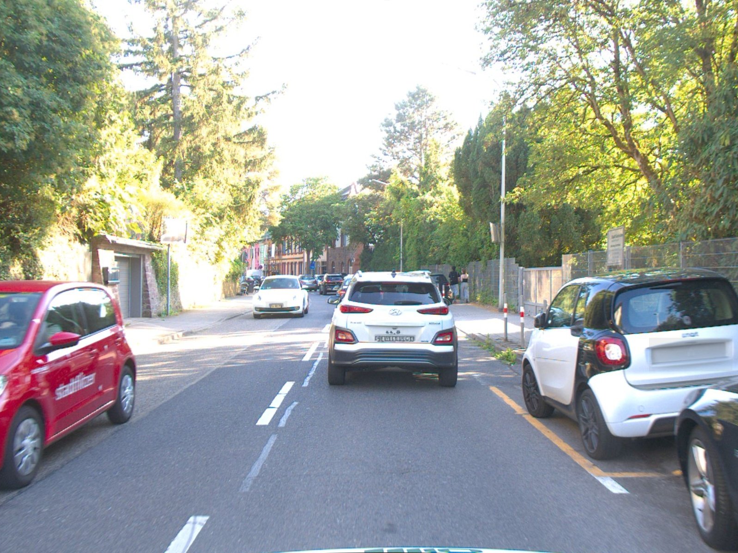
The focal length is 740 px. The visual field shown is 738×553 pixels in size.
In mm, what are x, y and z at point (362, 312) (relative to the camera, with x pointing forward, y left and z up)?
(9635, 87, -447)

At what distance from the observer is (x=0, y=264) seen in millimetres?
13500

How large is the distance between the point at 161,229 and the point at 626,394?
22.3m

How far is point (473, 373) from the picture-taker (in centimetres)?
1207

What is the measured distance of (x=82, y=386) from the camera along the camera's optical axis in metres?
6.65

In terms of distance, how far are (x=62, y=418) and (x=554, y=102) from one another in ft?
53.5

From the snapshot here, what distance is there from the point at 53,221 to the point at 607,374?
11993 mm

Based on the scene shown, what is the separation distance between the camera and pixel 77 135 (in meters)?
12.5

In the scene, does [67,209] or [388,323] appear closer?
[388,323]

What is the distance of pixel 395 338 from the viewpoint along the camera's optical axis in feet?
31.7

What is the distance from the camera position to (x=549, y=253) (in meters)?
27.8

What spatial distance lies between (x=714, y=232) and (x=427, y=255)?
121ft

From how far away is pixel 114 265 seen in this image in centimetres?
2133

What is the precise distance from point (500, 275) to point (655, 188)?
11388mm

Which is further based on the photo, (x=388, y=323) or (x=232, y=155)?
(x=232, y=155)

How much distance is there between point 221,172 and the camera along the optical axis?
3707 cm

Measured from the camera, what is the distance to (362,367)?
9646 mm

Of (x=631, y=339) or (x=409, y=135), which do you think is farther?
(x=409, y=135)

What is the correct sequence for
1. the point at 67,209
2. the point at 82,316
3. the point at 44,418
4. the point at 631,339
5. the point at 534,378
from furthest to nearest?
the point at 67,209
the point at 534,378
the point at 82,316
the point at 631,339
the point at 44,418

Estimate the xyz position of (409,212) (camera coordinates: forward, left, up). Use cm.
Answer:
(5494, -303, 452)

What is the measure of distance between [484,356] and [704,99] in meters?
5.91

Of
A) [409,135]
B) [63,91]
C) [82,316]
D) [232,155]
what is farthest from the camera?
[409,135]

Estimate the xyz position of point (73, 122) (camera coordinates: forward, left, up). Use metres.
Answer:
(12.98, 5.11, 2.55)
